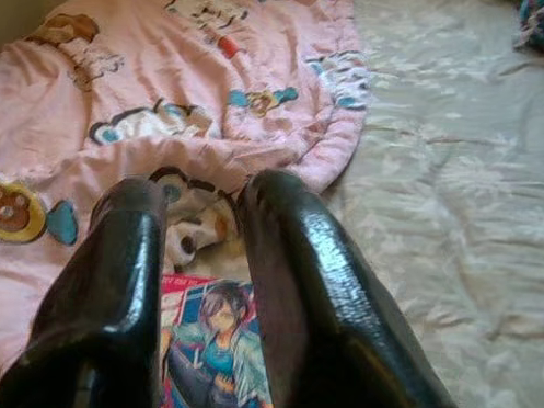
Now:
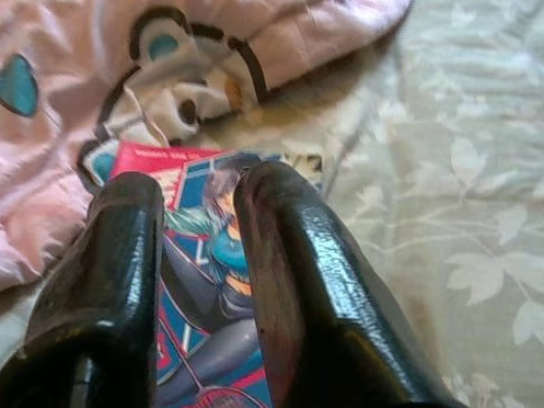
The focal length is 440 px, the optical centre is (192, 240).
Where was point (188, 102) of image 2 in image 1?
[188, 238]
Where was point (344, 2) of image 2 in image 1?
[301, 161]
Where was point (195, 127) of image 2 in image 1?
[193, 255]
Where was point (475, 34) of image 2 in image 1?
[398, 182]
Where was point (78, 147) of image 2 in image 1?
hidden
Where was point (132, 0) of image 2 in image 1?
[149, 163]
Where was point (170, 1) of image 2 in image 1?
[176, 165]
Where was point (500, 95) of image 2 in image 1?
[412, 235]
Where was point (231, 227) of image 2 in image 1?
[219, 338]
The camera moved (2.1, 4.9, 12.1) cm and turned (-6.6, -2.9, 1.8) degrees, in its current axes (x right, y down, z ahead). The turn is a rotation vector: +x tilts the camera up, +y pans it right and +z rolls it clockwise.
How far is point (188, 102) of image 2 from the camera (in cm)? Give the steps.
In image 1: (188, 238)
Lens distortion: small
Without the rotation = (188, 238) rotated by (6.6, 2.9, -1.8) degrees = (209, 187)
Parallax in y = 187 − 102 = 85 px
Pixels from centre = 187 − 240 = -53 px
Depth = (focal length × move down − pixels from centre × move ahead) / parallax = (440 × 4.9 − (-53) × 12.1) / 85 = (2156 − (-641.3)) / 85 = 2797.3 / 85 = 32.9 cm
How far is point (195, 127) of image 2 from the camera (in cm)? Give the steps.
In image 1: (193, 255)
Lens distortion: small
Without the rotation = (193, 255) rotated by (6.6, 2.9, -1.8) degrees = (215, 204)
Parallax in y = 204 − 127 = 77 px
Pixels from centre = 204 − 240 = -36 px
Depth = (focal length × move down − pixels from centre × move ahead) / parallax = (440 × 4.9 − (-36) × 12.1) / 77 = (2156 − (-435.6)) / 77 = 2591.6 / 77 = 33.7 cm
